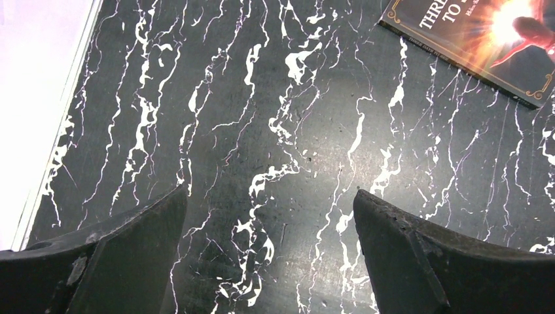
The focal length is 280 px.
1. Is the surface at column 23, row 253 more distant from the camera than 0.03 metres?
Yes.
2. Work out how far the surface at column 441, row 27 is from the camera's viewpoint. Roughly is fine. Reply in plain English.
Roughly 0.33 metres from the viewpoint.
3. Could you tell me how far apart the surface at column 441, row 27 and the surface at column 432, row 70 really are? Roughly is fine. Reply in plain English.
roughly 0.05 metres
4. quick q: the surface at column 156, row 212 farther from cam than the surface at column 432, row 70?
No.
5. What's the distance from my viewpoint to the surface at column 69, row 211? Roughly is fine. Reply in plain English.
Roughly 0.33 metres.
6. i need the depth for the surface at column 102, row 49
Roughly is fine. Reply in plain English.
Its depth is about 0.35 metres.
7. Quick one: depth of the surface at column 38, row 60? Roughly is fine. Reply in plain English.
0.34 metres.
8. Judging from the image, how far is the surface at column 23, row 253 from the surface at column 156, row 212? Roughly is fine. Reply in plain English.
Estimated: 0.05 metres.
